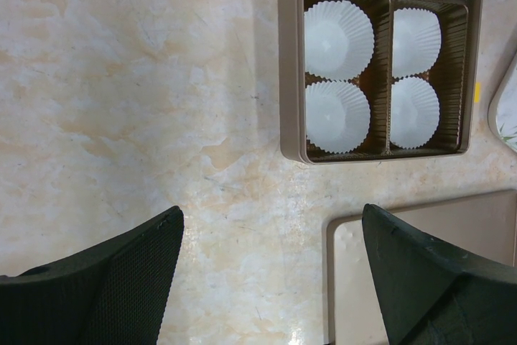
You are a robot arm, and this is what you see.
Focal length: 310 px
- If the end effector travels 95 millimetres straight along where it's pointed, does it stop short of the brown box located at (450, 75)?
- Yes
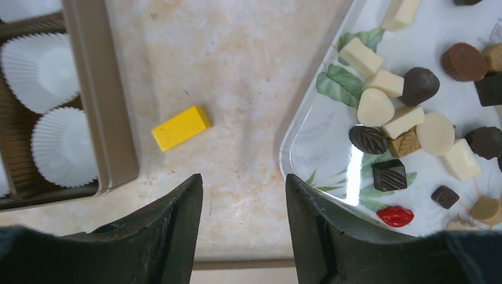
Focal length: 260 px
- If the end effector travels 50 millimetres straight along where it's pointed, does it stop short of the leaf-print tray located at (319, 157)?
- Yes
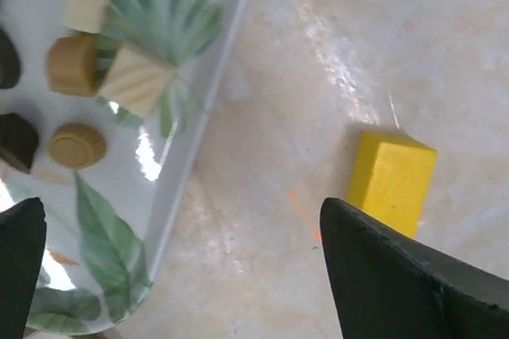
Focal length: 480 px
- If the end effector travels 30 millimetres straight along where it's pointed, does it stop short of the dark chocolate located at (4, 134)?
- Yes
